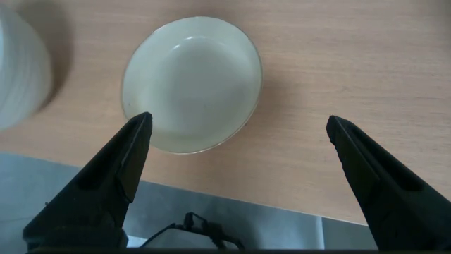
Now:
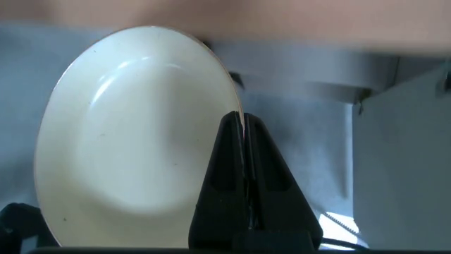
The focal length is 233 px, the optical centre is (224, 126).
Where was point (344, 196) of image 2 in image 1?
out of view
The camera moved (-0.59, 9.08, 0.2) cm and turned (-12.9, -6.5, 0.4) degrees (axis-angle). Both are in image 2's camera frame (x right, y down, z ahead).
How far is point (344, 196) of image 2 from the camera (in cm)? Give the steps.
Same point in image 1: out of view, so can't triangulate
Depth ≈ 86.1 cm
